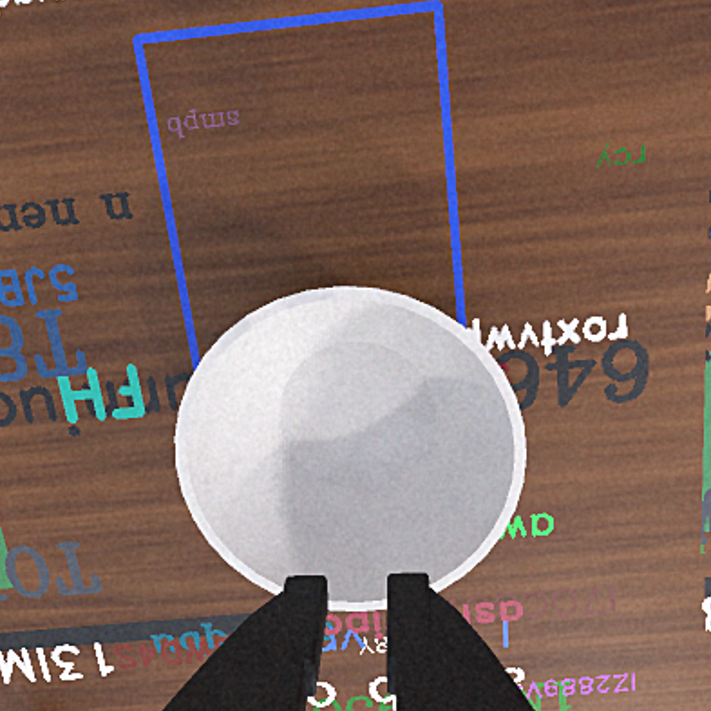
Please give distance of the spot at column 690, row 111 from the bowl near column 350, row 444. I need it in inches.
About 5.5 inches.

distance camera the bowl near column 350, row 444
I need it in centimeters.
About 20.7 centimeters.

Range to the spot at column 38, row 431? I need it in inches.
About 8.5 inches.

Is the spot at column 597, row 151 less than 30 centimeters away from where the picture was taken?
yes

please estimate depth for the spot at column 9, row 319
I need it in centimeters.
20.7 centimeters from the camera.

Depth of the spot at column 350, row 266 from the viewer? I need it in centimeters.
Approximately 19.5 centimeters.

